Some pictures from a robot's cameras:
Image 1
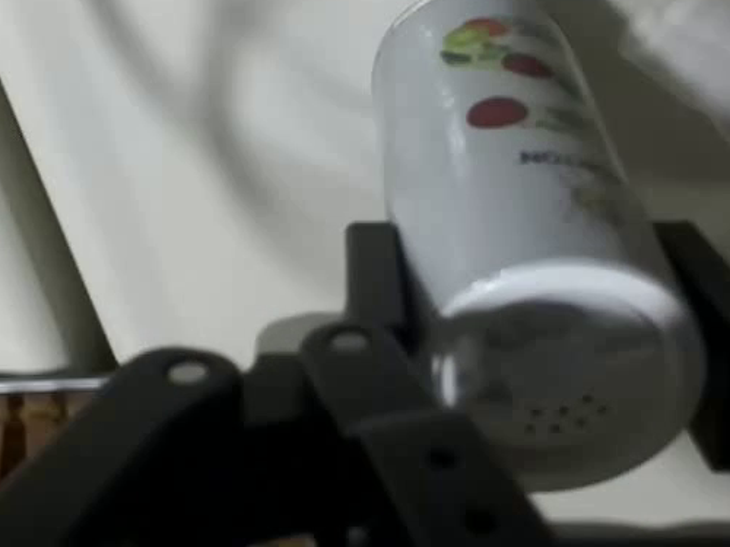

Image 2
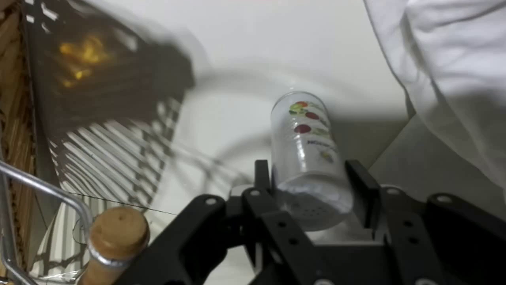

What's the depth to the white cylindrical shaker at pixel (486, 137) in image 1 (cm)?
16.3 centimetres
